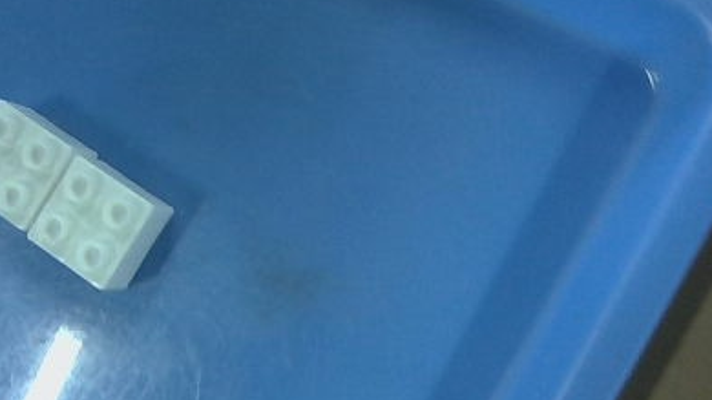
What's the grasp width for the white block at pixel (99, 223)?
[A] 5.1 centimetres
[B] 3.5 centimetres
[B] 3.5 centimetres
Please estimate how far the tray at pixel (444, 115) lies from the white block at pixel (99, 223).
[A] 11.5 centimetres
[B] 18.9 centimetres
[A] 11.5 centimetres
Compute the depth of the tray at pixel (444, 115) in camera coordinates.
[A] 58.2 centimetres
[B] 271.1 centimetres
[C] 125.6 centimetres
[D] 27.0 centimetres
[D] 27.0 centimetres
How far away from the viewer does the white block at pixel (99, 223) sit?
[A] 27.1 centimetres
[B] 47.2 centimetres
[A] 27.1 centimetres
